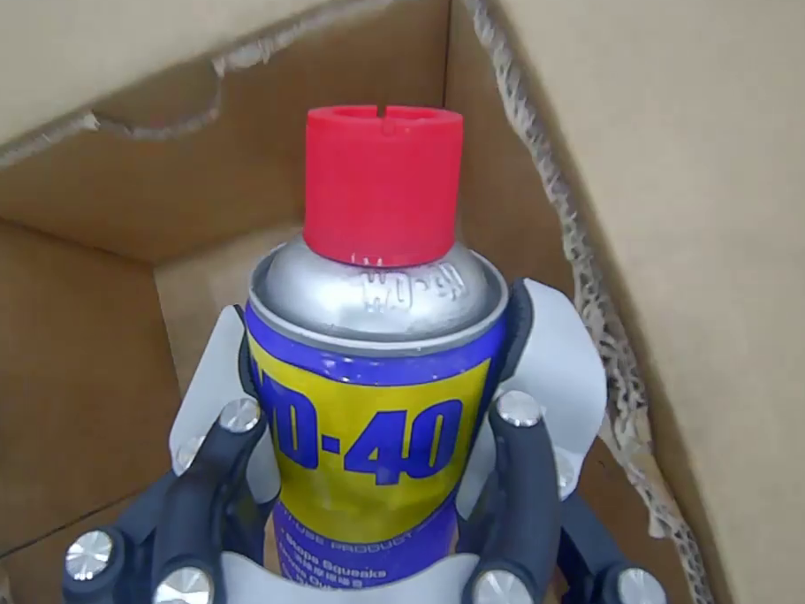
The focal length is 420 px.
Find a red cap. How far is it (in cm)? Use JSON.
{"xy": [380, 182], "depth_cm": 7.8}
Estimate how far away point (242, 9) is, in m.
0.139
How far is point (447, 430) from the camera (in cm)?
9.3
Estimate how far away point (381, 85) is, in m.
0.179
